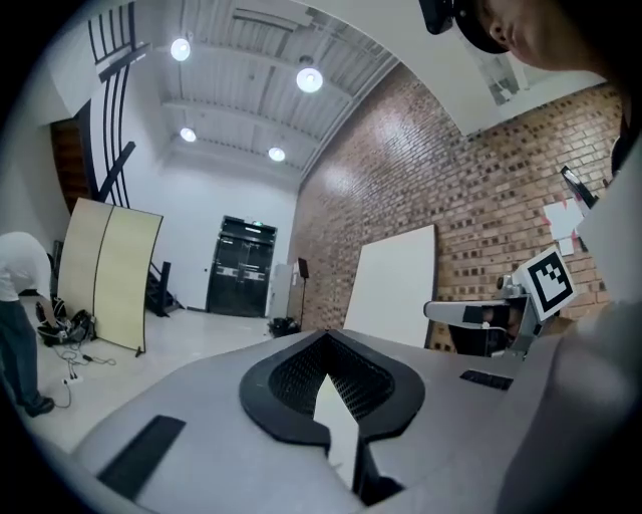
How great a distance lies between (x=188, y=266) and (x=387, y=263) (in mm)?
5456

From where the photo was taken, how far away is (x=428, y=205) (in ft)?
3.896

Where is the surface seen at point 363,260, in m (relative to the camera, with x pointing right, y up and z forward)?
(0.440, -0.047, 1.730)

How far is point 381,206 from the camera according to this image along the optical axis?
173.3 centimetres

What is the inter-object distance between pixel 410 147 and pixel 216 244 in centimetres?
549.6

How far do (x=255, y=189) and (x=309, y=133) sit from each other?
2.807 m

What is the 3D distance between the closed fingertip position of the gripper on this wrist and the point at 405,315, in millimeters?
1133

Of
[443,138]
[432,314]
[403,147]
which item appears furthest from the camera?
[403,147]

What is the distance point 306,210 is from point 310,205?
0.288 metres

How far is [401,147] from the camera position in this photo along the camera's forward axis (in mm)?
1538

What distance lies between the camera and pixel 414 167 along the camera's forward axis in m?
1.356

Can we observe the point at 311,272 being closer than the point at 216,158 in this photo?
Yes

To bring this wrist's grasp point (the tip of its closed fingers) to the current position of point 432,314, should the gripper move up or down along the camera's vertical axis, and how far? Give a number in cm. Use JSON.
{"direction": "down", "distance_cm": 3.0}

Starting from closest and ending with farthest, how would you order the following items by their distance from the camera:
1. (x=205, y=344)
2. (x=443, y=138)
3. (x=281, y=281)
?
(x=443, y=138) → (x=205, y=344) → (x=281, y=281)

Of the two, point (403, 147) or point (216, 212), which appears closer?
point (403, 147)

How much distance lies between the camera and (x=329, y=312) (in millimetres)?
2316

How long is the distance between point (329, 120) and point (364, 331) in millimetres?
5399

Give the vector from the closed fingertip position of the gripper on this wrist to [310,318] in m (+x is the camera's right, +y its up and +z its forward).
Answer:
(-0.309, -1.181, 2.758)

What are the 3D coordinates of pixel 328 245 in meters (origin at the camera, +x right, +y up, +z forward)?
(0.053, 0.203, 2.779)

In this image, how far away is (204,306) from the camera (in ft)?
12.754

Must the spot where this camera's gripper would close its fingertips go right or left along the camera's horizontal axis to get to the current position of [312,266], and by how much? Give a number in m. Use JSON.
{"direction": "left", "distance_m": 0.293}

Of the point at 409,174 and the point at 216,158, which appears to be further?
the point at 216,158

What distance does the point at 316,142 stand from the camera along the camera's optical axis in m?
4.395

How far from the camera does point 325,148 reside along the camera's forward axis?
4.194 meters

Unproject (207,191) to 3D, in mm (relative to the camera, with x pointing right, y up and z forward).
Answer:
(-4129, 2276, 4264)

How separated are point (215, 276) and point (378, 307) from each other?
503.7 cm

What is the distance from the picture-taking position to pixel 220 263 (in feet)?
14.442
